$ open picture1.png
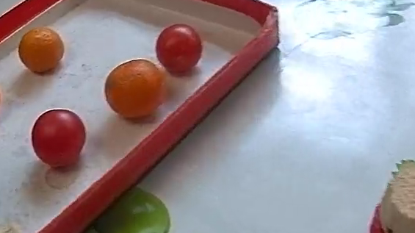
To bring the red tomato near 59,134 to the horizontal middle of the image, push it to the right.
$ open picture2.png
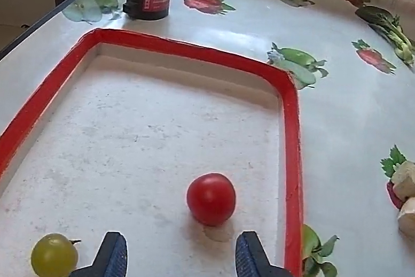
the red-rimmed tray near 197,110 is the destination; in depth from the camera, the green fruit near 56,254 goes farther
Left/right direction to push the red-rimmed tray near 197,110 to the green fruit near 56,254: left.
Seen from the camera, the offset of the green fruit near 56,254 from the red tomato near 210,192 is 0.09 meters to the left, 0.03 meters down and 0.04 meters back.
